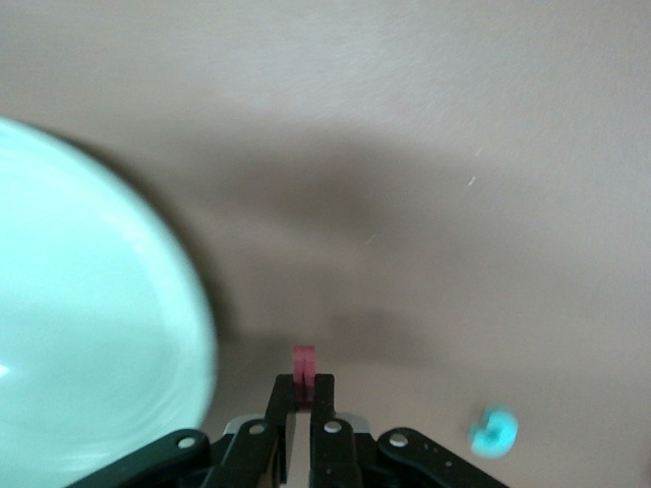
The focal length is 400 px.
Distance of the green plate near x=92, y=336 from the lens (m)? Around 0.195m.
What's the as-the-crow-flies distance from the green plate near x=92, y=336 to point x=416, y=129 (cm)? Around 18.5cm.
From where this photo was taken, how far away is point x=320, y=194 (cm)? Around 18.2cm.
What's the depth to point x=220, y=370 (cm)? Around 21.2cm.
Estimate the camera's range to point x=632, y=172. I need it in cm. Around 17.9cm.
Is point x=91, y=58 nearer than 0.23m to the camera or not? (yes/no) Yes.
